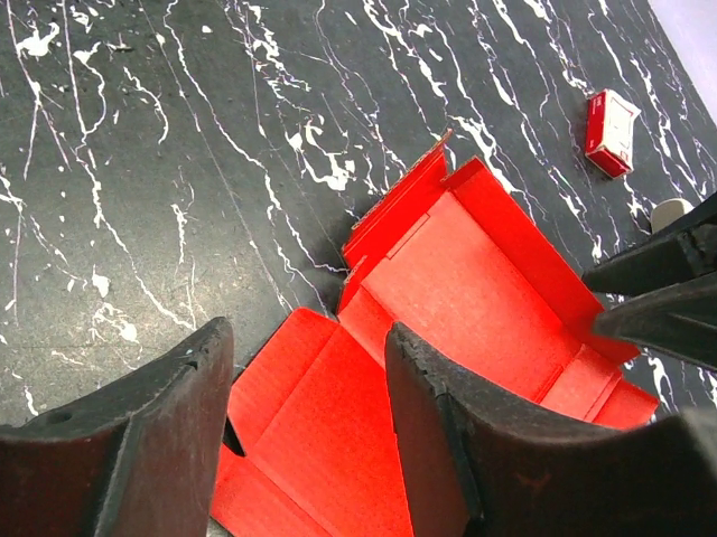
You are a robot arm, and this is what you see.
To bring the tool in line with the box at (612,112), nudge it right.
Only counting the approach direction, the box at (612,112) is forward of the fingertip plane by twenty-eight centimetres.
